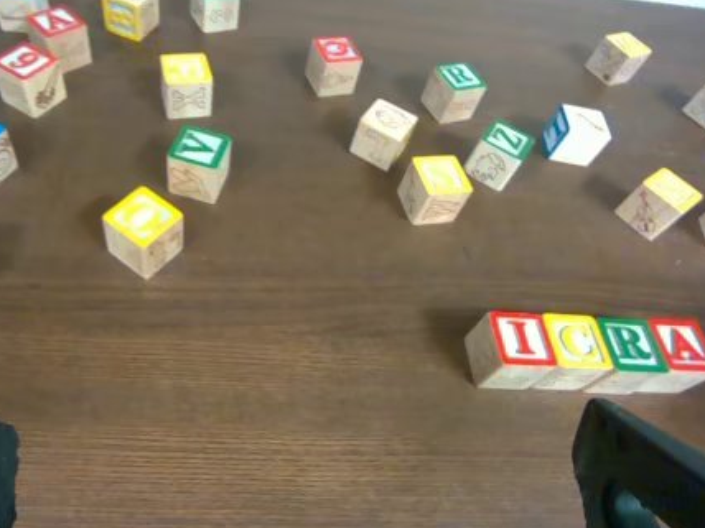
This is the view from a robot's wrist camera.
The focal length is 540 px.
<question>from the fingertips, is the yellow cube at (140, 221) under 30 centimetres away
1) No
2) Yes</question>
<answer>2)</answer>
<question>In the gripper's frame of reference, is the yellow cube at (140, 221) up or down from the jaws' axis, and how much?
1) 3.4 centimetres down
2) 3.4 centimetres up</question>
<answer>1)</answer>
